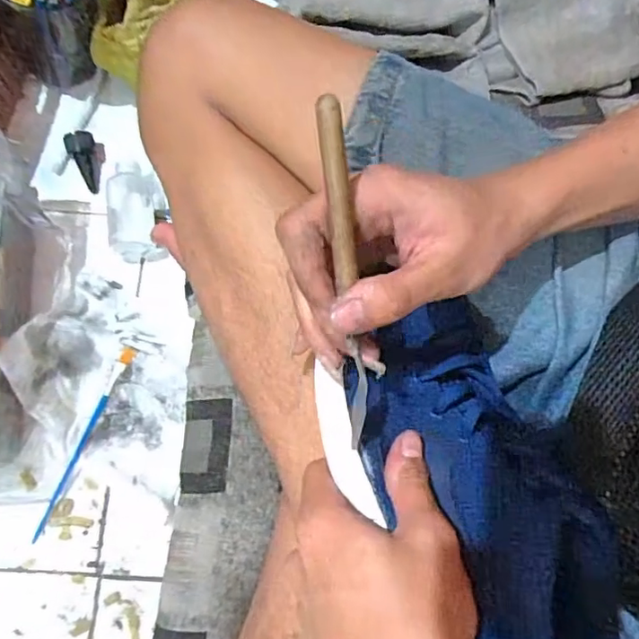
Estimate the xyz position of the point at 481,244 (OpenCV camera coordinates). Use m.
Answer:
(0.074, -0.034, 0.253)

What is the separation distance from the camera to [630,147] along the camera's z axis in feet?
0.954

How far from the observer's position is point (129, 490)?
435 millimetres

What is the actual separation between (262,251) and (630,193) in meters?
0.207

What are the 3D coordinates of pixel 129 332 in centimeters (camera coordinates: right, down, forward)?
(-15.2, 1.0, 44.4)

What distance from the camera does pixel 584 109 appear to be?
490 mm

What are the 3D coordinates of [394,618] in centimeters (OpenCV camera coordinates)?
(2.7, 11.0, 20.4)

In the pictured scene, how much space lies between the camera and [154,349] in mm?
445

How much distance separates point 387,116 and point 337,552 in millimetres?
256

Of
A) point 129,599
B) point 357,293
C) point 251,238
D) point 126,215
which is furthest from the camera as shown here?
point 126,215

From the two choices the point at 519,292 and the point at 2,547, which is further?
the point at 2,547

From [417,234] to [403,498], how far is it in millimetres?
120

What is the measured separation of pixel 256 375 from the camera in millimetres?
347

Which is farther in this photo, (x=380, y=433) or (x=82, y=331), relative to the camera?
(x=82, y=331)

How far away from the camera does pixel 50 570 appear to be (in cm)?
42.2

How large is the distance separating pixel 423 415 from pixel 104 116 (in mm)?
432

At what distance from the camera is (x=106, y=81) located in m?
0.516

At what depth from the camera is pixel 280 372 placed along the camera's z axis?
33.6 cm

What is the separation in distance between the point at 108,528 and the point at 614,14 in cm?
61.0

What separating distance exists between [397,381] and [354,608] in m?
0.122

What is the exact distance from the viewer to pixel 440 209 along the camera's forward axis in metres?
0.244

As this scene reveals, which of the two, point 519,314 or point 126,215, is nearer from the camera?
point 519,314

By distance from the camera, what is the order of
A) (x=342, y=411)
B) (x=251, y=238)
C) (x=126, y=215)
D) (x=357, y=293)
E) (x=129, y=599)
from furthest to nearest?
(x=126, y=215) > (x=129, y=599) > (x=251, y=238) > (x=342, y=411) > (x=357, y=293)
